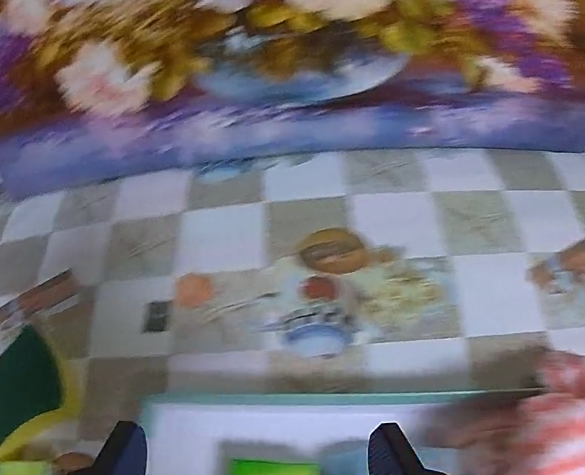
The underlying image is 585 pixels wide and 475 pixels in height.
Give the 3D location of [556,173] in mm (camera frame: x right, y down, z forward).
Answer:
(241, -68, 348)

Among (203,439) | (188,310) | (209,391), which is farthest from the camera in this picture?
(188,310)

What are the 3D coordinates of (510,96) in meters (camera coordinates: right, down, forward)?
(0.190, -0.130, 0.337)

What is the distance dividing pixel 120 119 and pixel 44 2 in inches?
5.06

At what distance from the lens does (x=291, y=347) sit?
0.916ft

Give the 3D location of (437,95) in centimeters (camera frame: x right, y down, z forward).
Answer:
(12.2, -12.2, 34.3)

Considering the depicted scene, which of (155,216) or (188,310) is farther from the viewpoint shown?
(155,216)

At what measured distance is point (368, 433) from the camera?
240 mm

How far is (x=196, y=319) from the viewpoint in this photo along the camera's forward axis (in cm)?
29.7

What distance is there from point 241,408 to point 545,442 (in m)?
0.172

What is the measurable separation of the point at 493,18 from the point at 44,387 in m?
0.435

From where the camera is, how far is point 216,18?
11.99 inches

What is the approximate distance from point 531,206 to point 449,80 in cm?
12.1

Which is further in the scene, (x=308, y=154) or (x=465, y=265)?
(x=308, y=154)

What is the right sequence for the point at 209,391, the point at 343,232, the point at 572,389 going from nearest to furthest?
the point at 572,389
the point at 209,391
the point at 343,232

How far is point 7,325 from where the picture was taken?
12.22 inches

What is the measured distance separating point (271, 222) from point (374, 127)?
0.401 ft

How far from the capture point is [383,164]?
0.365 metres

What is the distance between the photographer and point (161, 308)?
0.305 metres

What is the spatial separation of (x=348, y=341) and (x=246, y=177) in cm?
16.8

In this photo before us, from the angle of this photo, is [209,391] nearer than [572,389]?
No

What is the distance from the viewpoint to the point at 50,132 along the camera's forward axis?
0.353 metres

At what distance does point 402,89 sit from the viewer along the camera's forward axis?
1.119 ft
